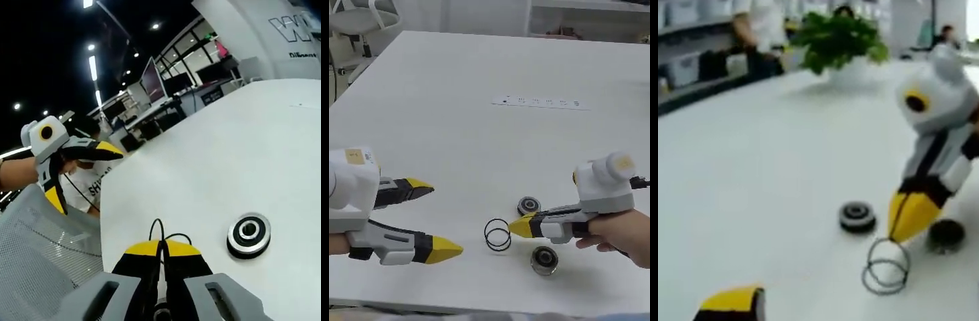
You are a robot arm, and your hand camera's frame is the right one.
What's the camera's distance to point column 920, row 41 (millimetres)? Around 1843 millimetres.
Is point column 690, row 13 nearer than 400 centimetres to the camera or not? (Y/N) Y
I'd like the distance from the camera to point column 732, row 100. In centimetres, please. Estimated at 99.7 centimetres.
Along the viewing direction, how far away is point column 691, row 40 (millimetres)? The depth is 2244 millimetres.
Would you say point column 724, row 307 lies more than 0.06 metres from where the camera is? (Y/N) Y
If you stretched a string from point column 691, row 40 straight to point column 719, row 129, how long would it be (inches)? Straight line: 86.6 inches.
